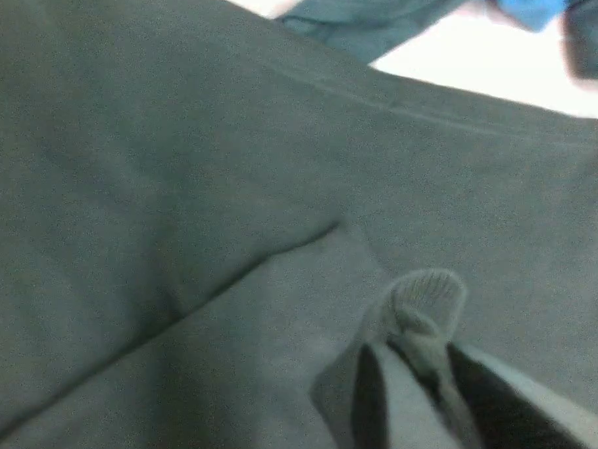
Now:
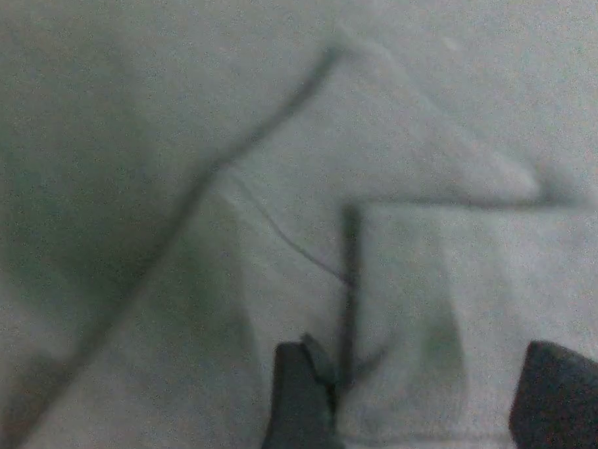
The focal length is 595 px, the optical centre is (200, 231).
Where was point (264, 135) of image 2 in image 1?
[293, 243]
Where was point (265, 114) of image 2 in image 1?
[296, 233]
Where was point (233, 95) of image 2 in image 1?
[283, 220]
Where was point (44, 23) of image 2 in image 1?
[206, 163]
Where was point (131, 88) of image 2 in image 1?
[237, 203]
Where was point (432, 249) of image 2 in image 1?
[359, 320]
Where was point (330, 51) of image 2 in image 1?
[334, 214]
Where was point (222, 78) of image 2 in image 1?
[280, 211]
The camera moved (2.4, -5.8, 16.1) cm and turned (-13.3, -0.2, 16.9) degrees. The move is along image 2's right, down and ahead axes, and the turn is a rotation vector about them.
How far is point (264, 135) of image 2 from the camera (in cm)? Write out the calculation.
Same point in image 1: (293, 243)
Lens distortion: small
Without the rotation = (293, 243) rotated by (13.3, 0.2, -16.9) degrees = (276, 76)
Disparity in y = 76 - 135 = -59 px
Pixels from centre = 76 - 231 = -155 px
Depth = (focal length * move down - pixels from centre * move ahead) / disparity = (595 * (-5.8) - (-155) * 16.1) / (-59) = (-3451 - (-2495.5)) / (-59) = -955.5 / (-59) = 16.2 cm
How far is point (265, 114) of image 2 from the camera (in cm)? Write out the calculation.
Same point in image 1: (296, 233)
Lens distortion: small
Without the rotation = (296, 233) rotated by (13.3, 0.2, -16.9) degrees = (277, 65)
Disparity in y = 65 - 114 = -49 px
Pixels from centre = 65 - 231 = -166 px
Depth = (focal length * move down - pixels from centre * move ahead) / disparity = (595 * (-5.8) - (-166) * 16.1) / (-49) = (-3451 - (-2672.6)) / (-49) = -778.4 / (-49) = 15.9 cm
